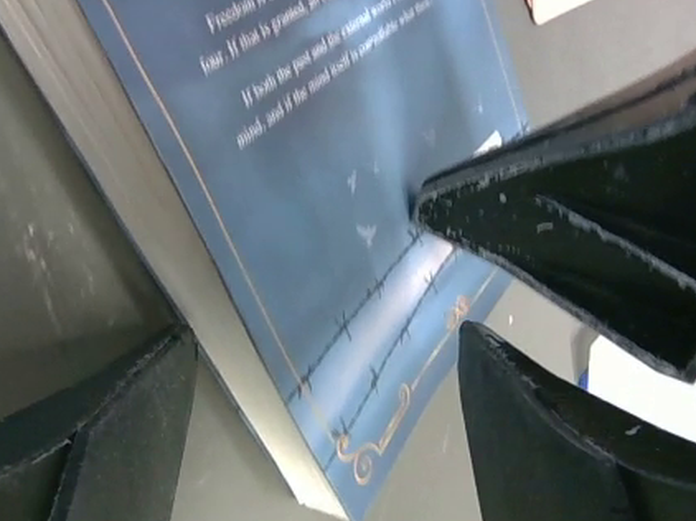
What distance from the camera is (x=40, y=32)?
11.0cm

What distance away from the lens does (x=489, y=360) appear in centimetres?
12.2

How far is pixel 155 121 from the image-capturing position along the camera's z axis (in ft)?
0.39

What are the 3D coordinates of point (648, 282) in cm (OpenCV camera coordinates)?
(7.0, 0.5, 15.3)

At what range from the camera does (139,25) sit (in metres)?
0.11

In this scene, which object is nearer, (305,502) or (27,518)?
(27,518)

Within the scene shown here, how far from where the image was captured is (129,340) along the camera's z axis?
0.14m

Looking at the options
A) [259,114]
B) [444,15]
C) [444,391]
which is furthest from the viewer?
[444,391]

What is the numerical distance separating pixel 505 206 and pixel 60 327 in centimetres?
10.8

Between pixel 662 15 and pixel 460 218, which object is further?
pixel 662 15

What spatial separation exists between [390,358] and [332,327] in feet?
0.08

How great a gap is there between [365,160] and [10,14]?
0.09 m

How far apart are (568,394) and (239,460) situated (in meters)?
0.09

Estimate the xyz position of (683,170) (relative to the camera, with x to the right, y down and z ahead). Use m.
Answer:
(0.071, -0.019, 0.138)

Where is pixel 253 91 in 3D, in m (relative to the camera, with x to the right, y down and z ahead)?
(-0.020, -0.036, 0.136)

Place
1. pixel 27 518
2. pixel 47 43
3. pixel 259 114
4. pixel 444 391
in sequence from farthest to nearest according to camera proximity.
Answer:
pixel 444 391, pixel 259 114, pixel 47 43, pixel 27 518

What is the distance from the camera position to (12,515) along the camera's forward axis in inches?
2.54

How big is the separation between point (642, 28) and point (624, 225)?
24.7 centimetres

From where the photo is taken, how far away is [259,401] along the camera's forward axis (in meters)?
0.15

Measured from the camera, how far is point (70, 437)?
0.272 ft

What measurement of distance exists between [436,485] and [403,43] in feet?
0.48

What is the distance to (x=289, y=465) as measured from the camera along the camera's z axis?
6.46 inches

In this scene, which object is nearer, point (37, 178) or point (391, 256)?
point (37, 178)
